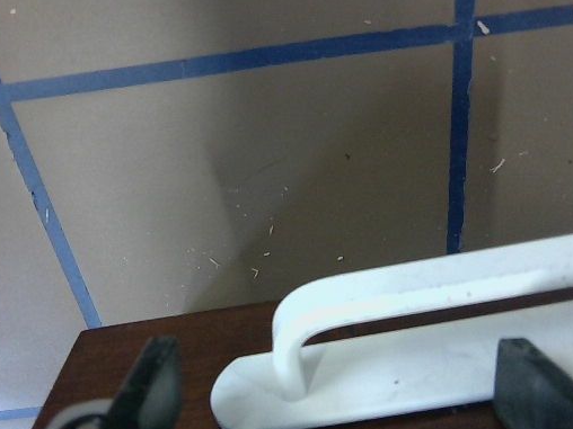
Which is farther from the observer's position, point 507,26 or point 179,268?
point 179,268

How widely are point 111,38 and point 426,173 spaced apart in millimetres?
182

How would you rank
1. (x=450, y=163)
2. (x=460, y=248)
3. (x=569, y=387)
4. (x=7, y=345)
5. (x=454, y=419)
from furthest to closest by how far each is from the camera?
(x=7, y=345) → (x=460, y=248) → (x=450, y=163) → (x=454, y=419) → (x=569, y=387)

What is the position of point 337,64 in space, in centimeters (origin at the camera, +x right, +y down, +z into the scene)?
(2.6, -7.6, 26.7)

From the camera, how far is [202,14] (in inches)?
10.02

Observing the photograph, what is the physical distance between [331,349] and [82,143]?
18.3 cm

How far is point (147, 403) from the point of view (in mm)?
117

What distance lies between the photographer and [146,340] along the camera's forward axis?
0.224 m

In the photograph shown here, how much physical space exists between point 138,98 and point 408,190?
0.158m

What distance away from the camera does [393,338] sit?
0.613 ft

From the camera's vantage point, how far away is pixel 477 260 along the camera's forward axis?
0.503 feet

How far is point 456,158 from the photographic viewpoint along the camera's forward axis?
0.294m

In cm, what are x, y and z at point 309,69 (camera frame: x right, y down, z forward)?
(1.2, -7.4, 26.8)

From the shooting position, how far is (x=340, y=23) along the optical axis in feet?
0.842

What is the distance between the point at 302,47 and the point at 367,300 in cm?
15.6

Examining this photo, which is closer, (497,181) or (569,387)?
(569,387)

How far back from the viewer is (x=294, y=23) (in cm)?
25.7

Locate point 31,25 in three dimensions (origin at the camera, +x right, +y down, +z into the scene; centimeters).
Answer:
(-12.4, -9.2, 25.7)

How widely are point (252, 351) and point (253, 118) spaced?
12.8 cm

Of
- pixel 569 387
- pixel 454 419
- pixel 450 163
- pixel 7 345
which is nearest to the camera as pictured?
pixel 569 387

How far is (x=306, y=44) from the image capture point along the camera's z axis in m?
0.262

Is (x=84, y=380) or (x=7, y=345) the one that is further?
(x=7, y=345)

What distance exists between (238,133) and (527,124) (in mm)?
157
